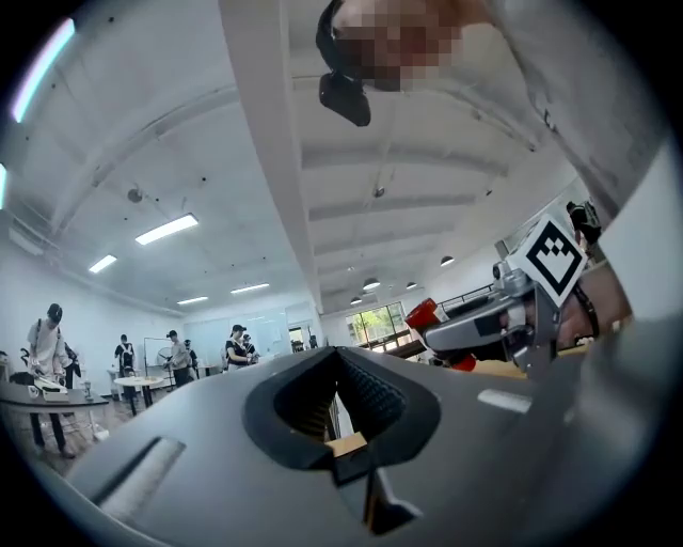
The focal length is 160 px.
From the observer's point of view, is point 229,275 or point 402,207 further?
point 229,275

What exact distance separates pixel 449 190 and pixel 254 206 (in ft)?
16.974

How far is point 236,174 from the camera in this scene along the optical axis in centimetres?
212.5

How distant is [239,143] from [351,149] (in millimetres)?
1732

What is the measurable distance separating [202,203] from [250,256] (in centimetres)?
230.2

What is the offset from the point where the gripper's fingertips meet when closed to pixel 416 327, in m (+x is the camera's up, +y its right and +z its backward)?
(-0.014, 0.085, -0.066)

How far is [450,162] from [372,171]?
1.788 m

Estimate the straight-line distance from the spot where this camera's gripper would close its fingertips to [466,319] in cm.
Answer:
11.1

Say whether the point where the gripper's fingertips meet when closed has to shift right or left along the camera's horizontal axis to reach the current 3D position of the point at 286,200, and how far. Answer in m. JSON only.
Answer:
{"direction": "left", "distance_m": 0.401}

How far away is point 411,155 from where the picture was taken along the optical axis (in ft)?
8.366

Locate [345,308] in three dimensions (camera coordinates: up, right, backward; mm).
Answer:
(-1631, 285, -6968)

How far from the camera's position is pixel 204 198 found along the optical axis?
88.41 inches

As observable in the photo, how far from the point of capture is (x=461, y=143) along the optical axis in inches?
92.66

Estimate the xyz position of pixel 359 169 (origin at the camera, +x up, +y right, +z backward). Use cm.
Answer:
(195.5, 39.1, -277.7)

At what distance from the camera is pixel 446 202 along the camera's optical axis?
422.3 cm

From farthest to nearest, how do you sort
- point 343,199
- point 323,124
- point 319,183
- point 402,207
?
point 402,207
point 343,199
point 319,183
point 323,124

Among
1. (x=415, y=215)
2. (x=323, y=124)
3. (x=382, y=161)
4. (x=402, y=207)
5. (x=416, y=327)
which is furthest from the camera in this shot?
(x=415, y=215)

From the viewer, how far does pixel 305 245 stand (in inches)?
71.43

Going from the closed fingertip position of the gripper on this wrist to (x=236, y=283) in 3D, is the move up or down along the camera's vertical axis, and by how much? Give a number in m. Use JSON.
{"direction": "down", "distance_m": 0.403}

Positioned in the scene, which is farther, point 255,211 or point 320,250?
point 320,250

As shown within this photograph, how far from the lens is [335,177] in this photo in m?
2.858

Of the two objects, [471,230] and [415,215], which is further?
[471,230]

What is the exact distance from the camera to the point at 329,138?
2054 mm

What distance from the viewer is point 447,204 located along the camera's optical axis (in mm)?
4216

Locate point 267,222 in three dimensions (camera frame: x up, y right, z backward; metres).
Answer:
(1.108, -1.629, -3.425)

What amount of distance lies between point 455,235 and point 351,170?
5801 mm

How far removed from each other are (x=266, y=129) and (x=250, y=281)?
570.0cm
